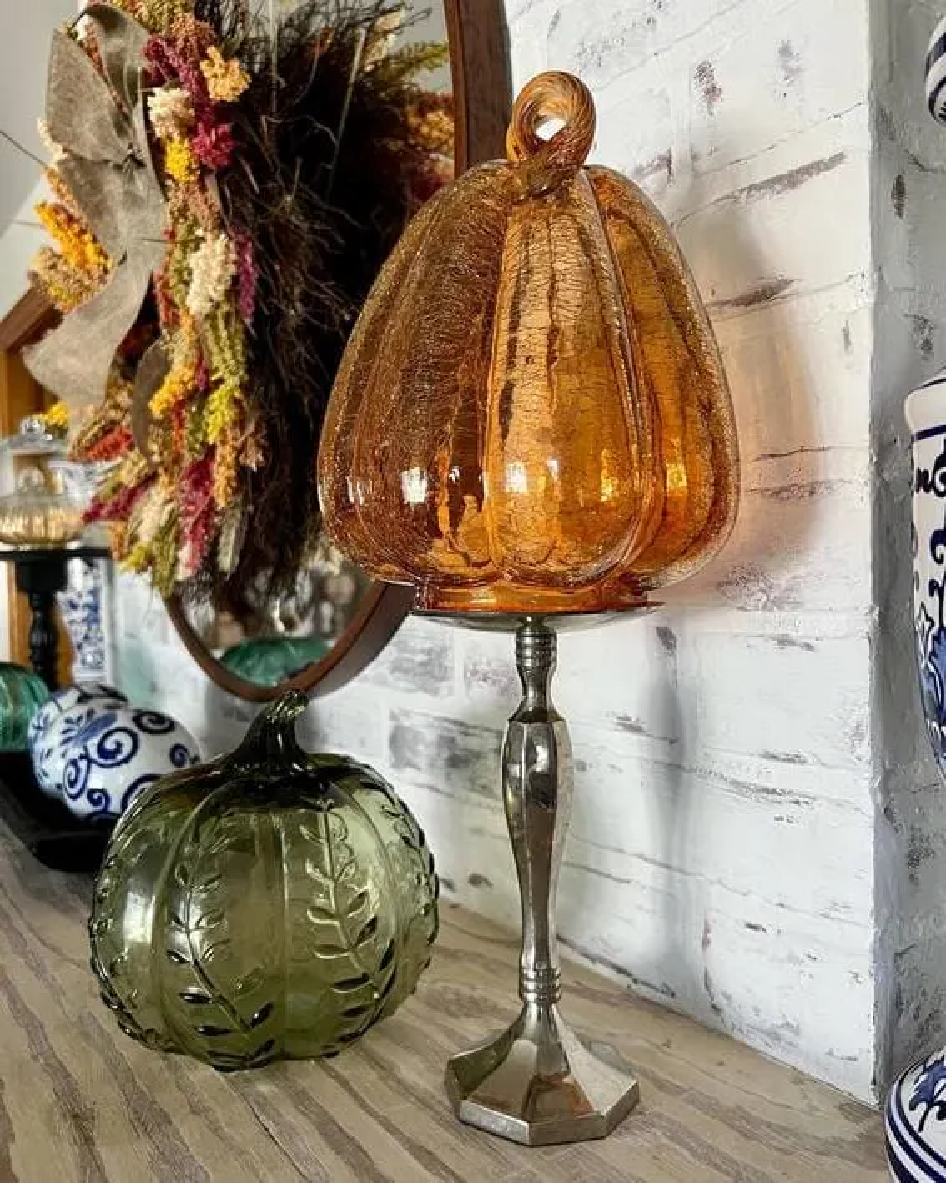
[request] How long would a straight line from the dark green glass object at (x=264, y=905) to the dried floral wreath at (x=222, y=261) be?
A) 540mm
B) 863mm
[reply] A
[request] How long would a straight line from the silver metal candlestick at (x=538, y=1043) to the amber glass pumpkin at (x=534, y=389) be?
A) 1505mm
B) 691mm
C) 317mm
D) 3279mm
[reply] C
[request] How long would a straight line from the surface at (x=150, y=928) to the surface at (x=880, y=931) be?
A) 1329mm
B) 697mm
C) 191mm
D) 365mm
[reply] D
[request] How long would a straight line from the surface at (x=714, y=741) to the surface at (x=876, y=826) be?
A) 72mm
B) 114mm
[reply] B
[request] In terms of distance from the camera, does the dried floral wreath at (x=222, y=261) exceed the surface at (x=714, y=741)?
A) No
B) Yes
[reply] B
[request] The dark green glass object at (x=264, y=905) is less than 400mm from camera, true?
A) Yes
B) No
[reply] B
